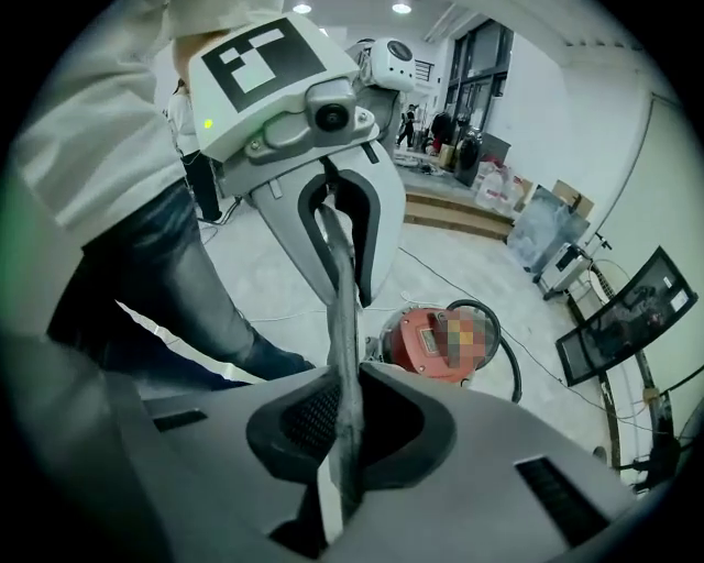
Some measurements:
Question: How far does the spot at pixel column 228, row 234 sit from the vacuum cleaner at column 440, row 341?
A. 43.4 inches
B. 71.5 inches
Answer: B.

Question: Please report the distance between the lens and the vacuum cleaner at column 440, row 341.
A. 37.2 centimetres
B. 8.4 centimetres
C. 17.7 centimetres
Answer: A.

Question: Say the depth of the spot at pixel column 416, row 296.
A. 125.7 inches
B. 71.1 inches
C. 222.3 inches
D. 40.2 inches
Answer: D.

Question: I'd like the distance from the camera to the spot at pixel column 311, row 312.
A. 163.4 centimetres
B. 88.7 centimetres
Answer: B.

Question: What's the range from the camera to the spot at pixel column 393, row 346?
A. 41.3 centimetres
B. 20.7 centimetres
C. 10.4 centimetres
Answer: A.

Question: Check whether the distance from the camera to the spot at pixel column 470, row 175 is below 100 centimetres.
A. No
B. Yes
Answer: A.

